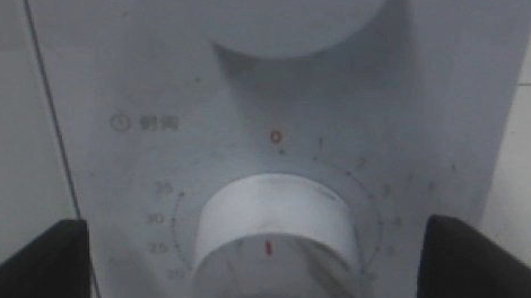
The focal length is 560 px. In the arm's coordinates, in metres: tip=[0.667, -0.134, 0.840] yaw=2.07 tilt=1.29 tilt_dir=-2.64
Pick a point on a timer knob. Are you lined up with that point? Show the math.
Timer knob: pixel (272, 257)
Going straight down, the gripper lands at: (255, 257)
Gap right in the image: about 0.003 m
Gap up in the image: about -0.004 m
Image right, in the arm's axes = (cos(yaw), sin(yaw)) = (cos(2.07), sin(2.07)) = (-0.479, 0.878)
Image up, in the arm's axes = (-sin(yaw), cos(yaw)) = (-0.878, -0.479)
Move = gap right * image right + gap up * image up = 0.003 * (-0.479, 0.878) + (-0.004) * (-0.878, -0.479) = (0.002, 0.005) m
New position = tip + move = (0.667, -0.134) + (0.002, 0.005) = (0.669, -0.129) m
Distance to move = sqrt(0.002^2 + 0.005^2) = 0.005 m
Lined up (within 0.02 m)? 0.005 < 0.02, so yes
